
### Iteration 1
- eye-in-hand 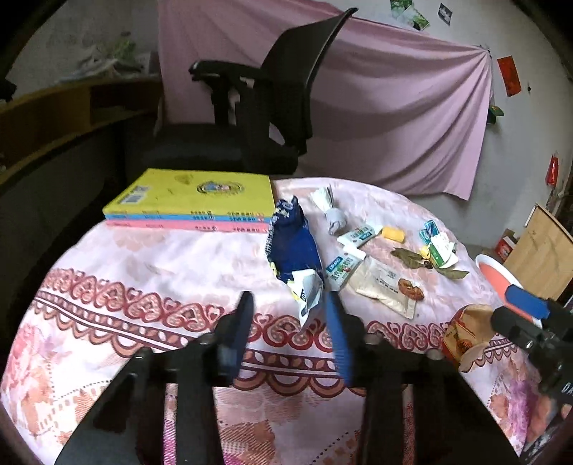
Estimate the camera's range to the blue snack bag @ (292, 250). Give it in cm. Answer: Approx. 17.8 cm.

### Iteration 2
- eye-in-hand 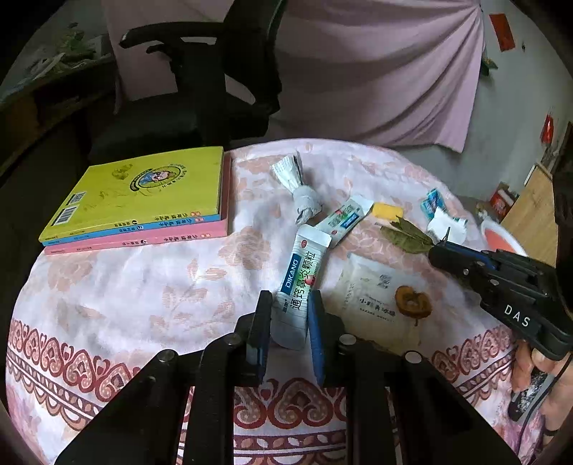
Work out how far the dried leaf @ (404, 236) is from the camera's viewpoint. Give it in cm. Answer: Approx. 17.4 cm.
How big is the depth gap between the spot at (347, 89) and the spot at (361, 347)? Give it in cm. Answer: Approx. 70.1 cm.
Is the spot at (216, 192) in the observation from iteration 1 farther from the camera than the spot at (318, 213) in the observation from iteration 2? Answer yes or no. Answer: Yes.

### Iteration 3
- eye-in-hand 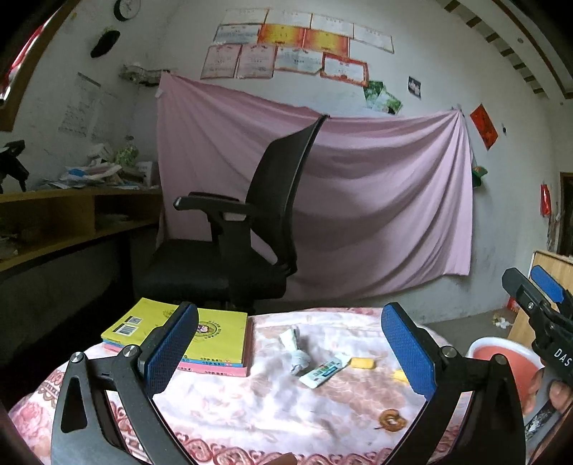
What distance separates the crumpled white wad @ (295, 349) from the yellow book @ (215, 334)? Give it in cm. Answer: Approx. 11.2 cm.
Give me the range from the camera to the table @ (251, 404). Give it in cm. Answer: Approx. 17.3 cm.
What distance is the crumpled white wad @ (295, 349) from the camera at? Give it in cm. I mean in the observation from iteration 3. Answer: Approx. 25.8 cm.
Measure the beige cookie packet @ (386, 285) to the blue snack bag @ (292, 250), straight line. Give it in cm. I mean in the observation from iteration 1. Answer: Approx. 9.1 cm.
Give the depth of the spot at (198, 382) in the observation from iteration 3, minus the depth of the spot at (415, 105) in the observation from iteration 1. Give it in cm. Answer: -63.4 cm.
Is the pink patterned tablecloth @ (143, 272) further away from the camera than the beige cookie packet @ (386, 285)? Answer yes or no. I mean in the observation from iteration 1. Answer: No.
